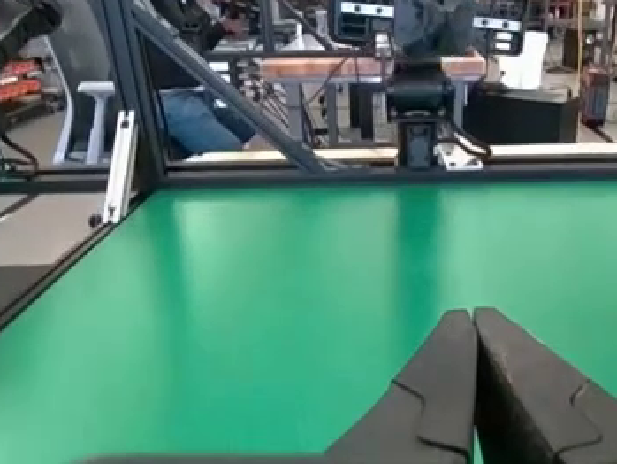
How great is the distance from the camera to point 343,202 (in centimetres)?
72.5

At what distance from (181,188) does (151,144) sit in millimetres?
68

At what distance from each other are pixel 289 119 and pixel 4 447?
6.028 ft

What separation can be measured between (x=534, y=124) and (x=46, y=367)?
2438 mm

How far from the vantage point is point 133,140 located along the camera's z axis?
784 millimetres

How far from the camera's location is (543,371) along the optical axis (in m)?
0.073

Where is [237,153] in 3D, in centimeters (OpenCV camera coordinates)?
(-10.3, -11.9, 90.6)

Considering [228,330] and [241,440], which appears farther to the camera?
[228,330]

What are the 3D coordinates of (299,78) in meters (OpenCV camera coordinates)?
(-0.022, -0.530, 2.036)

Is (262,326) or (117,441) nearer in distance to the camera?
(117,441)

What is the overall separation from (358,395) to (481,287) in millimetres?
178

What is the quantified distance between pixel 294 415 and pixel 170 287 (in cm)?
22.9

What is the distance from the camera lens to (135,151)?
79.9 cm

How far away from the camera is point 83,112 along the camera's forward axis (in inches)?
111.83

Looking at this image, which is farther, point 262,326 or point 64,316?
point 64,316

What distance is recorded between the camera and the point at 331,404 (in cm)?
37.3

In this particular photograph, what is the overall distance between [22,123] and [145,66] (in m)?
4.735

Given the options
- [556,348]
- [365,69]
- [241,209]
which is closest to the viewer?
[556,348]

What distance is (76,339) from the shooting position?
1.591ft

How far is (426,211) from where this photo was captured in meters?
0.677

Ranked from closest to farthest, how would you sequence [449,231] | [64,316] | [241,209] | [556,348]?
1. [556,348]
2. [64,316]
3. [449,231]
4. [241,209]

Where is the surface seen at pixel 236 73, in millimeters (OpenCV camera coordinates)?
(-250, -571, 2155)

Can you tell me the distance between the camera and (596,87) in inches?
155.29
